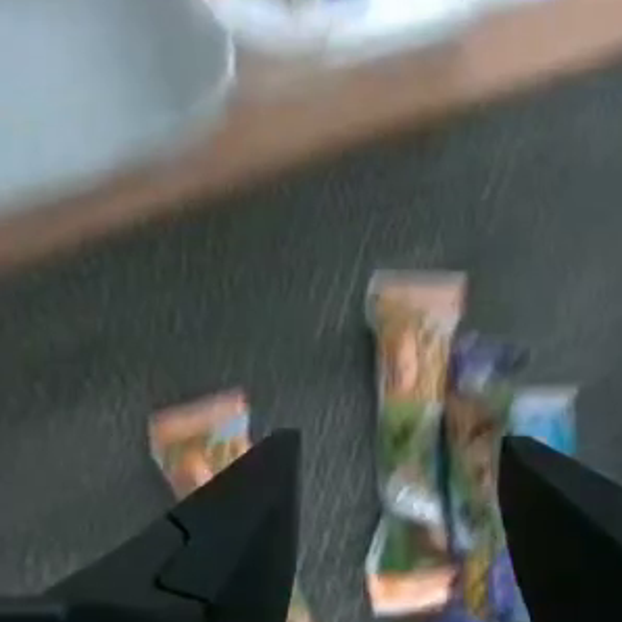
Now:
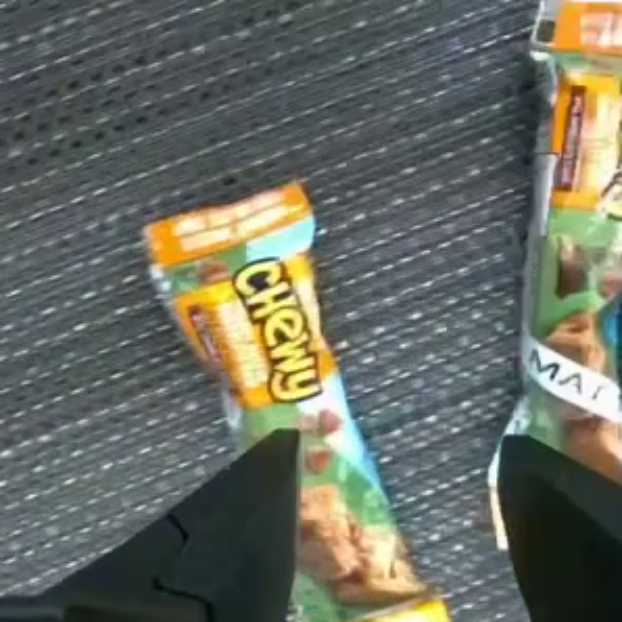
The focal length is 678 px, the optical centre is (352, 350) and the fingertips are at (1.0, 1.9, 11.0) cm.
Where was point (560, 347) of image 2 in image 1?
[401, 478]
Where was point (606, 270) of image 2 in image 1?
[421, 431]
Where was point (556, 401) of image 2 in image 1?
[402, 515]
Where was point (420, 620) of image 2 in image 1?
out of view
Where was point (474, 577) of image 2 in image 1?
out of view
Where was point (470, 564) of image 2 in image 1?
out of view
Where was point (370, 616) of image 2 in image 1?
out of view
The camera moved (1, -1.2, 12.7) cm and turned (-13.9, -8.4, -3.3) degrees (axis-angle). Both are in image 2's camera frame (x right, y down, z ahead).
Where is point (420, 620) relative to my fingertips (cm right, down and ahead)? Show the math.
In image 1: out of view, so can't triangulate
Depth by eye ≈ 20.0 cm
Right of the camera = (x − centre x) × depth / focal length = (420 − 352) × 20.0 / 678 = 2.0 cm
Down from the camera = (y − centre y) × depth / focal length = (620 − 350) × 20.0 / 678 = 8.0 cm
Offset = (right, down, depth) − fingertips = (2.0, 8.0, 20.0) − (1.0, 1.9, 11.0) = (1.0, 6.1, 9.0) cm
Would closing now pinch that exact spot? no
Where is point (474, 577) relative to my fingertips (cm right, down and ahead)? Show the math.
In image 1: out of view, so can't triangulate
Depth by eye ≈ 22.4 cm
Right of the camera = (x − centre x) × depth / focal length = (474 − 352) × 22.4 / 678 = 4.0 cm
Down from the camera = (y − centre y) × depth / focal length = (577 − 350) × 22.4 / 678 = 7.5 cm
Offset = (right, down, depth) − fingertips = (4.0, 7.5, 22.4) − (1.0, 1.9, 11.0) = (3.0, 5.6, 11.4) cm
Would closing now pinch that exact spot? no
